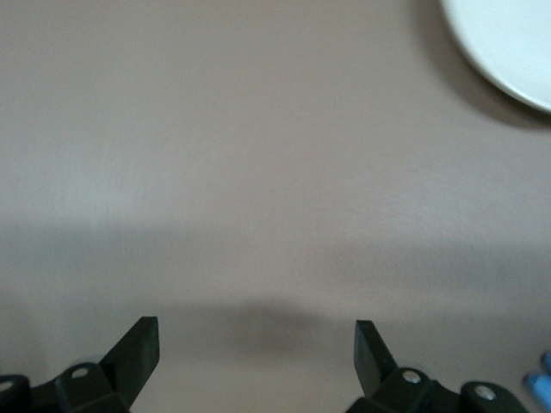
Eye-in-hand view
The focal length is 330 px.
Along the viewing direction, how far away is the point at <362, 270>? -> Somewhere near 0.236 m.
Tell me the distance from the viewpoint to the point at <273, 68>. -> Its depth is about 0.244 m.
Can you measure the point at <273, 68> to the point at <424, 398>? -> The distance is about 0.222 m.
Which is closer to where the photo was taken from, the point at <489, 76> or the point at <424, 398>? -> The point at <424, 398> is closer to the camera.
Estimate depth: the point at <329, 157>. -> That's 0.240 m.
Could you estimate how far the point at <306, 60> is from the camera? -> 0.243 m, roughly.
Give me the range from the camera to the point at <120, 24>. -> It's roughly 0.248 m from the lens.
